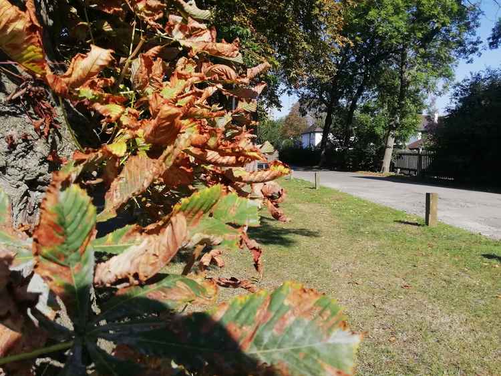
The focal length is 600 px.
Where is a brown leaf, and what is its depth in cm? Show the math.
Location: (144, 256)
Endpoints: (97, 284), (186, 228)
Apparent size = √((186 - 97)² + (284 - 228)²) = 105 px
Physical size ≈ 10.4 cm
Depth = focal length · physical size / apparent size = 600 · 10.4 / 105 = 59.4 cm
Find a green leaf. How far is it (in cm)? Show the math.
Location: (67, 246)
Endpoints: (61, 181), (76, 323)
Apparent size = √((76 - 61)² + (323 - 181)²) = 143 px
Physical size ≈ 13.8 cm
Depth = focal length · physical size / apparent size = 600 · 13.8 / 143 = 57.9 cm
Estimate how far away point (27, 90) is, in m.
0.699
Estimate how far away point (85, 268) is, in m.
0.584
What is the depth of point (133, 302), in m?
0.596
